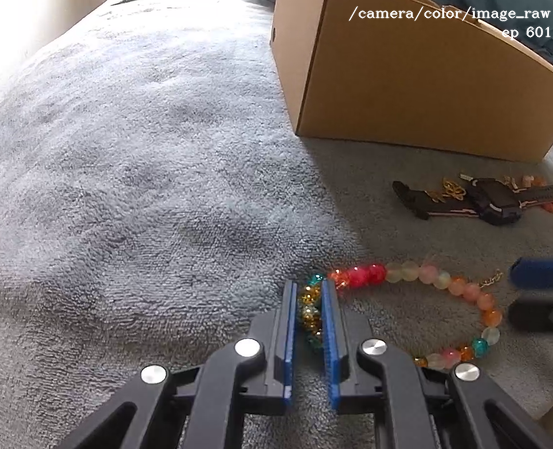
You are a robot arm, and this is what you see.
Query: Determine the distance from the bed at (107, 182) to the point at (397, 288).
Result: Approx. 170 mm.
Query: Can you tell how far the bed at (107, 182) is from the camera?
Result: Approx. 157 mm.
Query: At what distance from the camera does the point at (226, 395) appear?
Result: Approx. 62 mm.
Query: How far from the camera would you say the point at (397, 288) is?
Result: Approx. 138 mm.
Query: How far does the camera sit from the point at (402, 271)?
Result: Approx. 140 mm.
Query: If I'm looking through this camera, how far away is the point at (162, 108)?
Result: Approx. 209 mm.
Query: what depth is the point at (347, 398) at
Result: Approx. 65 mm.
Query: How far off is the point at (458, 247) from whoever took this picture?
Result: Approx. 159 mm.
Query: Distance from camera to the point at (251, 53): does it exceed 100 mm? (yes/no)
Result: Yes.
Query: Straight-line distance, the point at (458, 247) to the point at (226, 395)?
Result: Approx. 158 mm.
